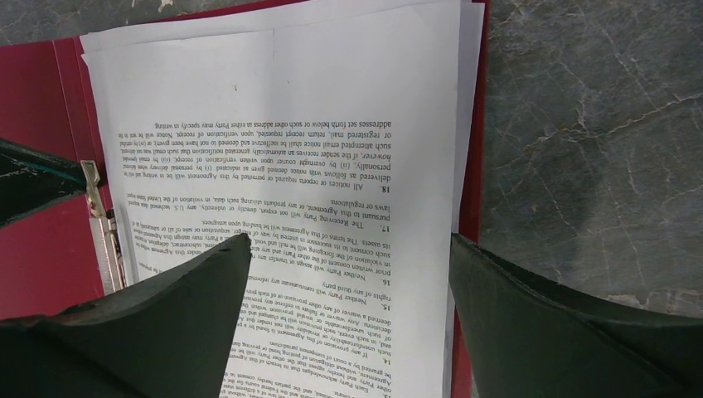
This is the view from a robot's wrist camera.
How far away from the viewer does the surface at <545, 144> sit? Its depth is about 13.4 cm.
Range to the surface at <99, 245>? 23.8 cm.
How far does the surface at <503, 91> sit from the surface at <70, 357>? About 14.5 cm, straight-line.
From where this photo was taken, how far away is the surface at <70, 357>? The camera is 5.5 cm from the surface at <70, 357>.
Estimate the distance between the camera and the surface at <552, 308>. 7.3 cm.
